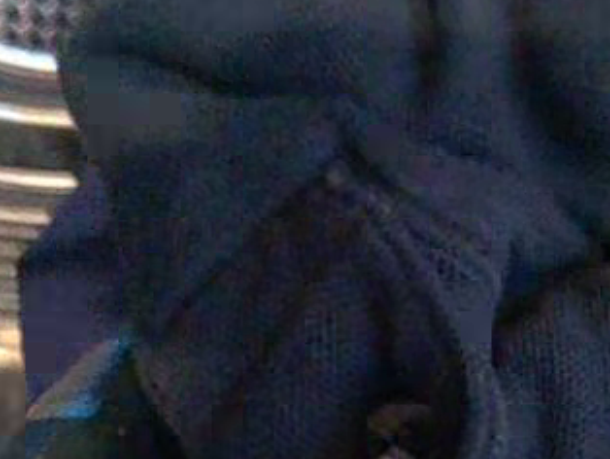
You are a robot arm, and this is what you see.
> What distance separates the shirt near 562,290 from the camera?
around 0.074 m
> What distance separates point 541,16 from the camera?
around 0.079 m
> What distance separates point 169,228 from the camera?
around 0.077 m
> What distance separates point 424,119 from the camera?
around 0.079 m
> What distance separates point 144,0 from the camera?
around 0.083 m
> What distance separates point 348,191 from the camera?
around 0.070 m
